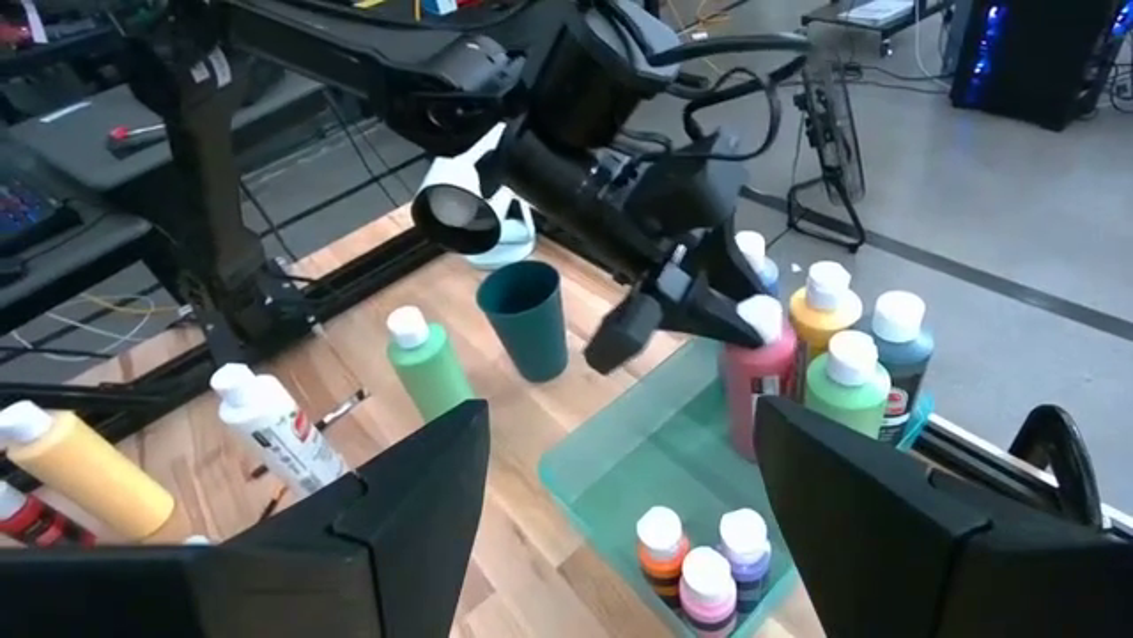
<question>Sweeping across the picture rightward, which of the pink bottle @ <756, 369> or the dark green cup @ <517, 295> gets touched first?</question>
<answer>The dark green cup</answer>
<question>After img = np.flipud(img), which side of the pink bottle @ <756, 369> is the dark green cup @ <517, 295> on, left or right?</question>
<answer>Left</answer>
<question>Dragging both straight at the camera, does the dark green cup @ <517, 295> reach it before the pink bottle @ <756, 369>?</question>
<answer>No</answer>
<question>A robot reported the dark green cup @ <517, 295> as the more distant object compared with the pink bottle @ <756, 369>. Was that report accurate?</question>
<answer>Yes</answer>
